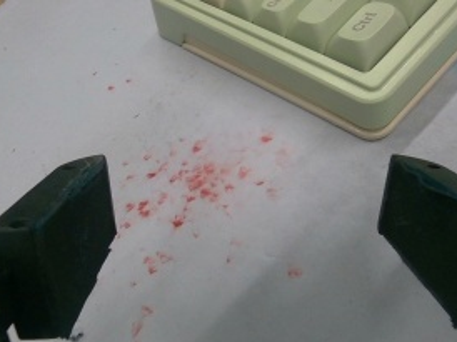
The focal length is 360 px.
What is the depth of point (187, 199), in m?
0.152
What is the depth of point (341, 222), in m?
0.123
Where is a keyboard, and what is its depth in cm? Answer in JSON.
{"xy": [349, 55], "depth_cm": 12.2}
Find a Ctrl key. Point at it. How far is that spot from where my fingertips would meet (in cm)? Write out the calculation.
Where the fingertips would meet: pixel (244, 184), depth ~ 10.8 cm
Ctrl key: pixel (364, 39), depth ~ 11.7 cm
Ahead = object depth - fingertip depth = 11.7 - 10.8 = 0.9 cm
Right of the fingertips ~ 3.9 cm
Down from the fingertips ~ -4.8 cm
Total distance = sqrt(ahead**2 + right**2 + down**2) = sqrt(0.9**2 + 3.9**2 + (-4.8)**2) = 6.2 cm
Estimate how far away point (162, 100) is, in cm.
18.7
